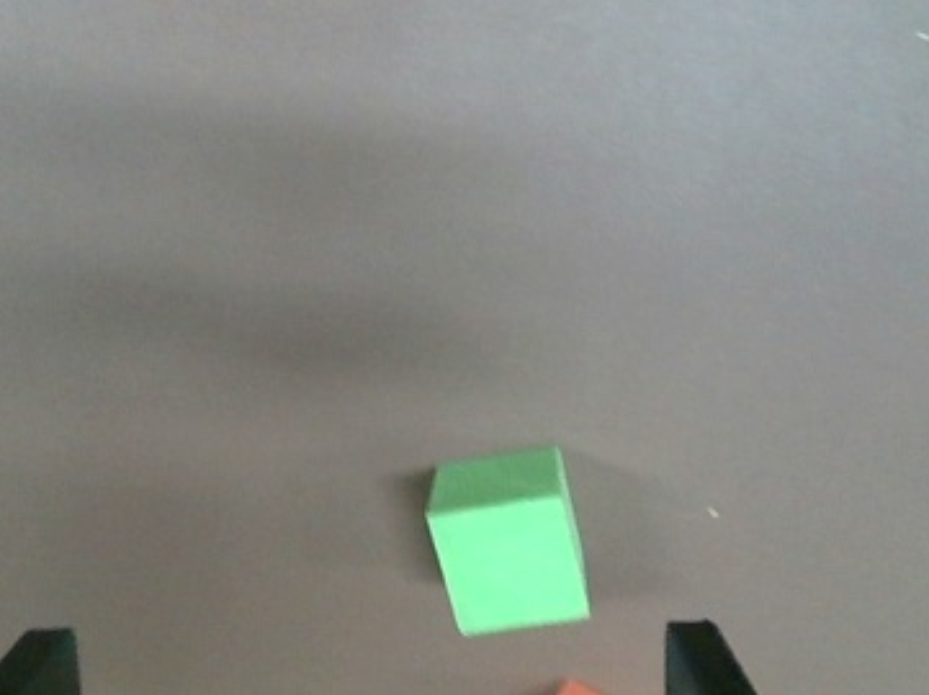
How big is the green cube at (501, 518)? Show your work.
True size ≈ 7.9 cm
Opposite edges: (492, 456), (518, 626)
Size in the image = √((518 − 492)² + (626 − 456)²) = 172 px
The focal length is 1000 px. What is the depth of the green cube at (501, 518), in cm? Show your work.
Depth = focal length × true size / size in the image = 1000 × 7.9 / 172 = 45.9 cm
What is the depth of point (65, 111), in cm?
47.3
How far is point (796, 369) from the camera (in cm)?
47.1
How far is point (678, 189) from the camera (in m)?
0.458
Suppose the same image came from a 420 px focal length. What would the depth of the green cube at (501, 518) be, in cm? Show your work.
Depth = focal length × true size / size in the image = 420 × 7.9 / 172 = 19.3 cm
